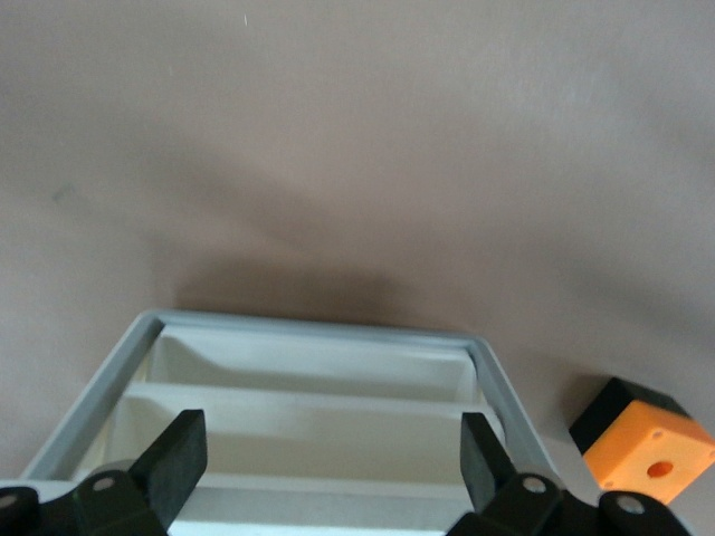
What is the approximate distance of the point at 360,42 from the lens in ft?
0.89

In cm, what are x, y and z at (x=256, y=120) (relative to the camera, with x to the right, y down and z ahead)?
(-7.1, -10.3, 29.2)

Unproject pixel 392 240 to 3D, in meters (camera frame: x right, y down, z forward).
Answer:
(0.024, -0.025, 0.332)

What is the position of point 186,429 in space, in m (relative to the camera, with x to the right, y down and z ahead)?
(-0.054, 0.049, 0.134)

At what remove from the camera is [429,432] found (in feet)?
0.97

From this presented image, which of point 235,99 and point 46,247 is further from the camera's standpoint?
point 46,247

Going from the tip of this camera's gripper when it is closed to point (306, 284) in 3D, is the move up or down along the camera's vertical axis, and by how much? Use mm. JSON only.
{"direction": "up", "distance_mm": 53}

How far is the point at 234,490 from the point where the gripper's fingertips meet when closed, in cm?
9.3

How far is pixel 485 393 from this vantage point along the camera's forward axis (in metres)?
0.33

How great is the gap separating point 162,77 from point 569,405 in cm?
43.6

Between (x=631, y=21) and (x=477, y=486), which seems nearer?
(x=477, y=486)

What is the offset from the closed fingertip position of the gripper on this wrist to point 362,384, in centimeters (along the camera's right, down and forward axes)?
(1.2, 3.3, 20.3)

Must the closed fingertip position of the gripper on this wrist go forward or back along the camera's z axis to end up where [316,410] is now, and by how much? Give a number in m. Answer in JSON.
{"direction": "forward", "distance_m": 0.119}

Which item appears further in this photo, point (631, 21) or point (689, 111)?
point (689, 111)

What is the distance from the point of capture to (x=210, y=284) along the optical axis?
347 millimetres

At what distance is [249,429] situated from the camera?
29.1 centimetres

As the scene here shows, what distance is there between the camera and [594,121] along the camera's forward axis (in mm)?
295

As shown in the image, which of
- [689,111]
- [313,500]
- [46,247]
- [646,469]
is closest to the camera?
[313,500]

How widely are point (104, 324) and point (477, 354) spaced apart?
0.31 metres

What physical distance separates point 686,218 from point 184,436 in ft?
1.22

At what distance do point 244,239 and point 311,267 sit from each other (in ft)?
0.18

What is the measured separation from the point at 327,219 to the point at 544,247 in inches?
6.68

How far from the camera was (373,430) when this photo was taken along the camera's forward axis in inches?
11.56

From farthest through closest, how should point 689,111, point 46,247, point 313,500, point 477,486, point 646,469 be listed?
point 646,469 → point 46,247 → point 689,111 → point 313,500 → point 477,486

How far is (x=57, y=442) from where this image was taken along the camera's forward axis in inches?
9.06

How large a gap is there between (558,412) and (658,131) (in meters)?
0.26

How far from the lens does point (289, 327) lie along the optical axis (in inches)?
13.79
